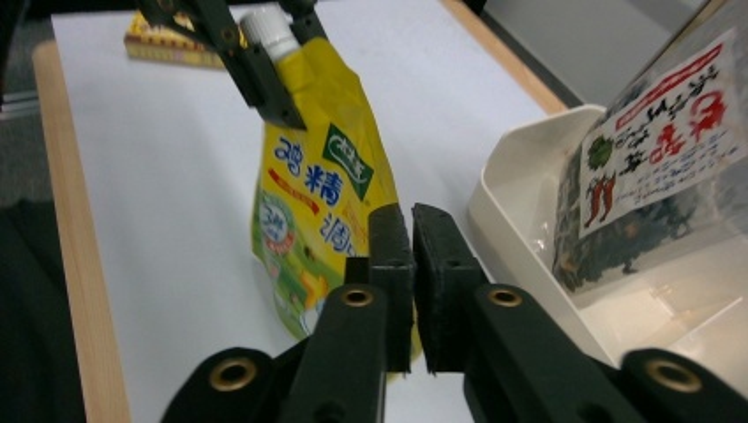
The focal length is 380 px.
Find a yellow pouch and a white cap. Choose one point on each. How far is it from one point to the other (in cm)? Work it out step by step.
Yellow pouch: at (325, 180), depth ≈ 17.1 cm
White cap: at (263, 23), depth ≈ 15.5 cm
Gap in the image plane ≈ 6.7 cm
Depth gap = 17.1 - 15.5 = 1.6 cm
Total distance = √(gap in the image plane² + depth gap²) = √(6.7² + 1.6²) = 6.9 cm
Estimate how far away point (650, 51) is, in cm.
121.1
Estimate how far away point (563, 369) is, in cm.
5.2
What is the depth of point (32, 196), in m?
0.927
